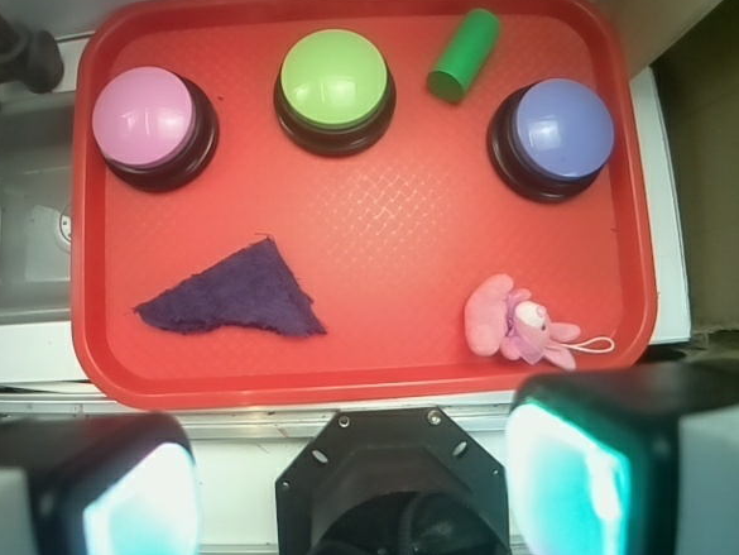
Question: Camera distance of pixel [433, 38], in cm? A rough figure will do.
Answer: Around 31 centimeters.

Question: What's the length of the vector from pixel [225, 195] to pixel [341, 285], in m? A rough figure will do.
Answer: Around 0.11 meters.

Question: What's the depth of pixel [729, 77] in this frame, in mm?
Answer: Around 268 millimeters.

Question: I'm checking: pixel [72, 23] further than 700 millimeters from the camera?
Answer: No.

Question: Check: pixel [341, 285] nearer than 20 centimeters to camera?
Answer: No.

